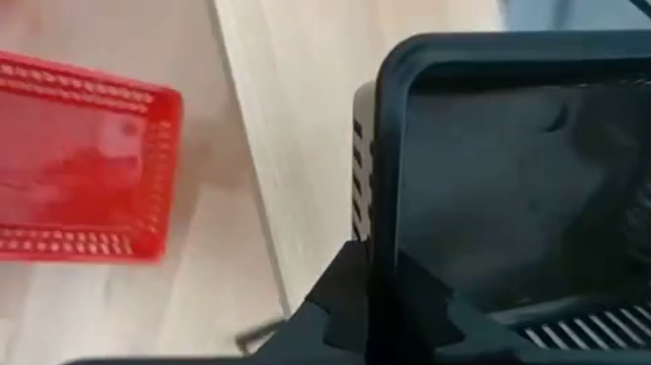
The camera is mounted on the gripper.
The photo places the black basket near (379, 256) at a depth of 8.5 centimeters.
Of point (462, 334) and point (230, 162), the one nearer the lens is point (462, 334).
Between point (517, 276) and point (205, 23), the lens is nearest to point (517, 276).
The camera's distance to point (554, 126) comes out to 14.0 centimeters.
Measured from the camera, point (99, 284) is 30.5 centimeters away.
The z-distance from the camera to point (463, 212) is 14.2 centimeters.
